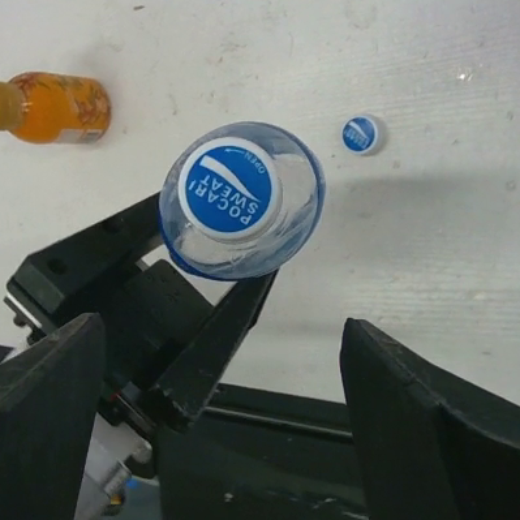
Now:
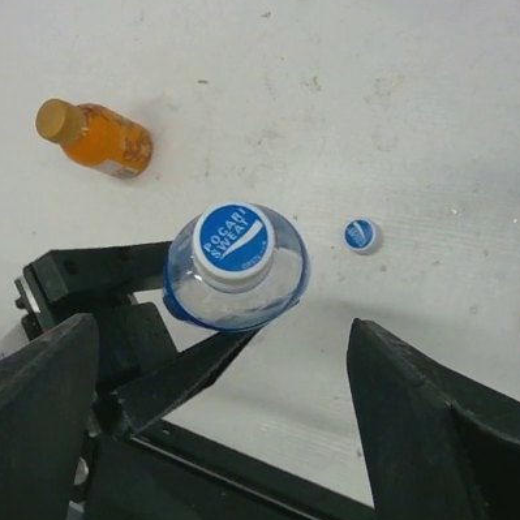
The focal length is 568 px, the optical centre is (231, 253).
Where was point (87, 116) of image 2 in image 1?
[24, 89]
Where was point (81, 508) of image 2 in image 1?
[156, 482]
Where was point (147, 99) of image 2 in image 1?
[87, 46]
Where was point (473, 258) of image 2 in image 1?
[497, 126]
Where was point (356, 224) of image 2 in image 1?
[353, 124]
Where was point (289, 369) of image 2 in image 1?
[323, 299]
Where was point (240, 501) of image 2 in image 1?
[309, 442]
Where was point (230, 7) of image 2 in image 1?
out of view
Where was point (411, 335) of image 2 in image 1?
[445, 231]
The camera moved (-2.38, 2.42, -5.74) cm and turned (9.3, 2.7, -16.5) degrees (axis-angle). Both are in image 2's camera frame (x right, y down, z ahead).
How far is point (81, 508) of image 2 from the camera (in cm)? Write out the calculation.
In image 1: (156, 482)
Lens distortion: small
With the camera's turn undone = (156, 482) rotated by (-9.3, -2.7, 16.5) degrees = (40, 561)
Shift in y = 561 - 508 = 53 px
Pixels from centre = 561 - 253 = 308 px
Depth = (focal length * move down - pixels from centre * move ahead) / shift = (568 * 2.42 - 308 * (-5.74)) / 53 = (1374.56 - (-1767.92)) / 53 = 3142.48 / 53 = 59.3 cm
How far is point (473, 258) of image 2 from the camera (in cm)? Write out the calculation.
In image 1: (497, 126)
Lens distortion: small
With the camera's turn undone = (497, 126) rotated by (-9.3, -2.7, 16.5) degrees = (474, 294)
Shift in y = 294 - 258 = 36 px
Pixels from centre = 294 - 253 = 41 px
Depth = (focal length * move down - pixels from centre * move ahead) / shift = (568 * 2.42 - 41 * (-5.74)) / 36 = (1374.56 - (-235.34)) / 36 = 1609.9 / 36 = 44.7 cm
